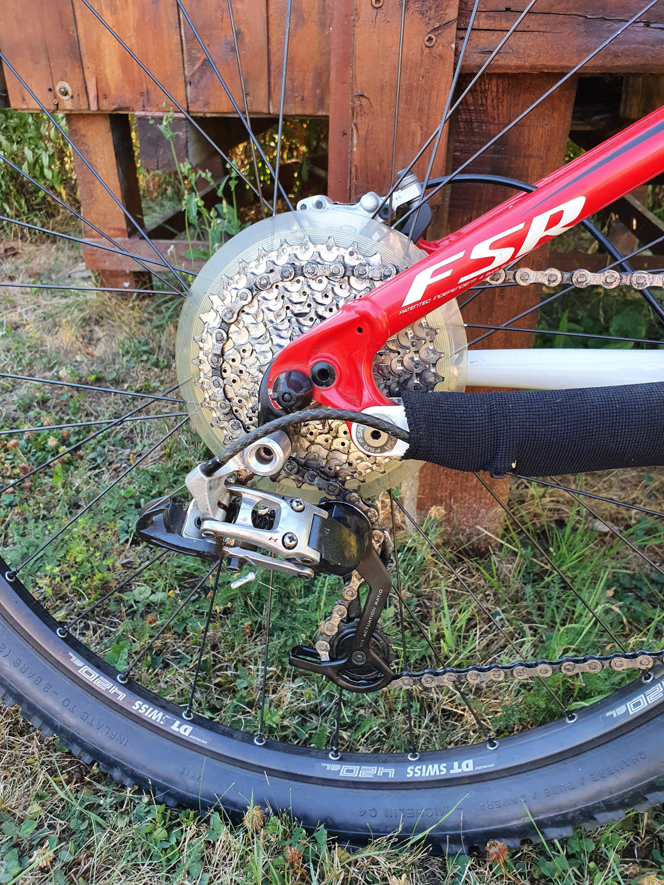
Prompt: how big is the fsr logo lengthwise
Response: close to 107mm

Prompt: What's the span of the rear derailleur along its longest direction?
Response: My estimate is 159mm.

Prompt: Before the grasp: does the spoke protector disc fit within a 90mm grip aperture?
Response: No.

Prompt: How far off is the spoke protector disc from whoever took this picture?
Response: It's 536mm away.

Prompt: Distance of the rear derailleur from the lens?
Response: Estimated at 508mm.

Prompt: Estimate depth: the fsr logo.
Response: I'd say 507mm.

